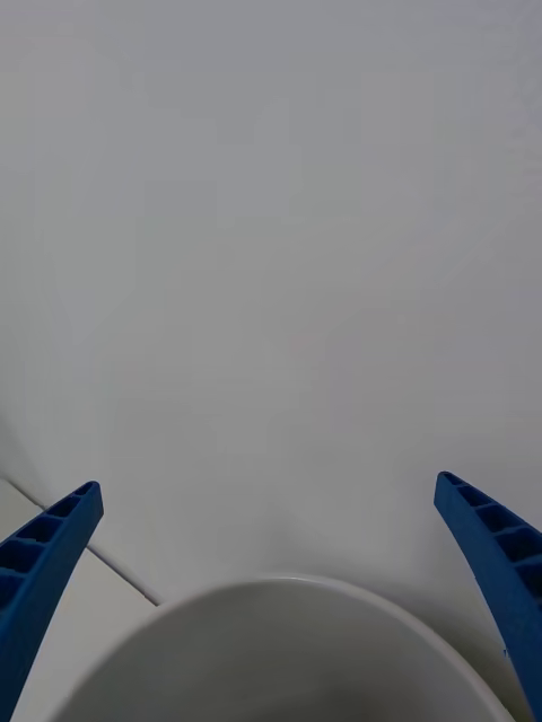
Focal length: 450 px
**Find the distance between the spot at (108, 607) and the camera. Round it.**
Approximately 50 centimetres

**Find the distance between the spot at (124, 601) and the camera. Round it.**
Approximately 50 centimetres

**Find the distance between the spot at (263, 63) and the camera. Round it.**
Approximately 19 centimetres

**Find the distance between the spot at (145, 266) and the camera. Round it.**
Approximately 29 centimetres

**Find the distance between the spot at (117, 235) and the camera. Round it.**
Approximately 30 centimetres

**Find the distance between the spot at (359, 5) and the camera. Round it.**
Approximately 16 centimetres

